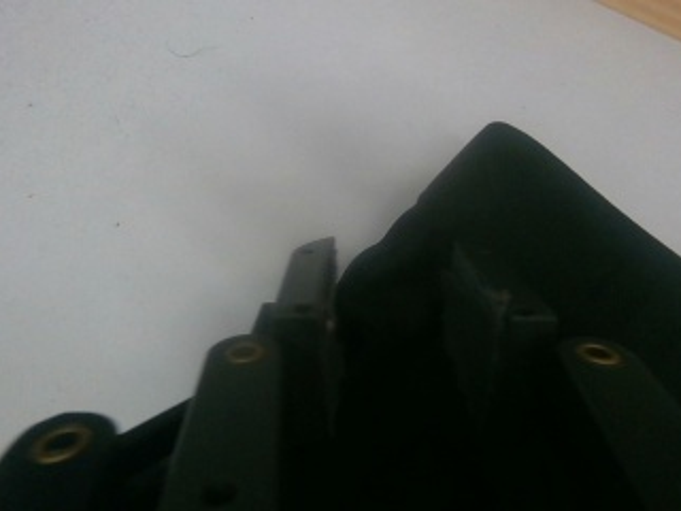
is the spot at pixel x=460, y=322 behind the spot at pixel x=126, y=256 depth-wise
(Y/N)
N

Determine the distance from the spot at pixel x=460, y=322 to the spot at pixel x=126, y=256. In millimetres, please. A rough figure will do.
84

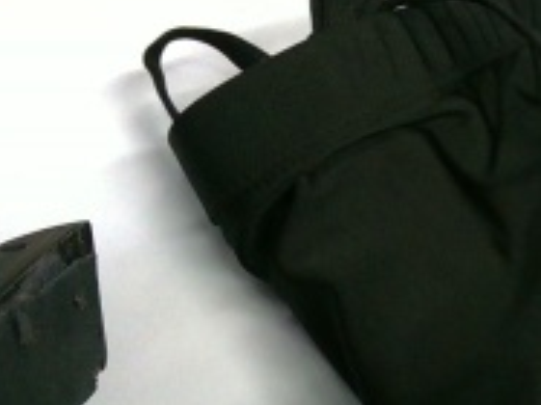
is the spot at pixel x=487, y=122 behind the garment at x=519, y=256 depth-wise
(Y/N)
Y

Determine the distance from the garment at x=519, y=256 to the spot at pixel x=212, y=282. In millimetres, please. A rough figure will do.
80

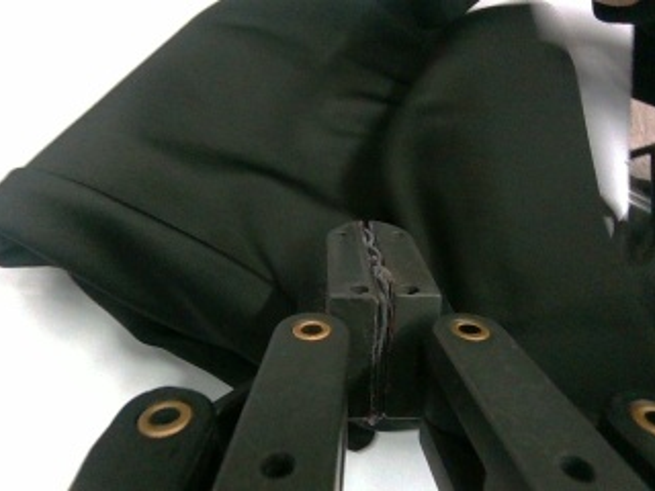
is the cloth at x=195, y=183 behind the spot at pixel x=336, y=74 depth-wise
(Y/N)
N

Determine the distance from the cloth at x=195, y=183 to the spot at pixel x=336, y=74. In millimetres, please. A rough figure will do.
84

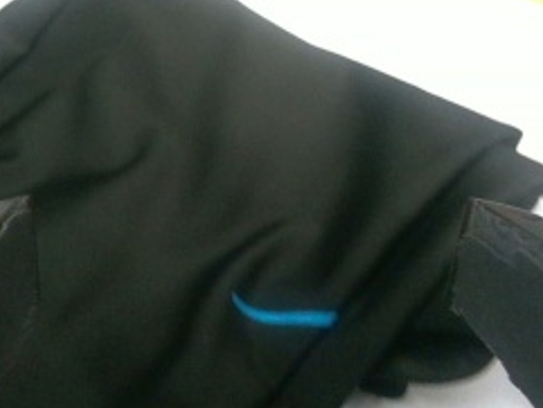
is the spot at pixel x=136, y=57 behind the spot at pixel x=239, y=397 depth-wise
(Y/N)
Y

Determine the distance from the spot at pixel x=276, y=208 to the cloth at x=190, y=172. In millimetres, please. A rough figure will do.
33

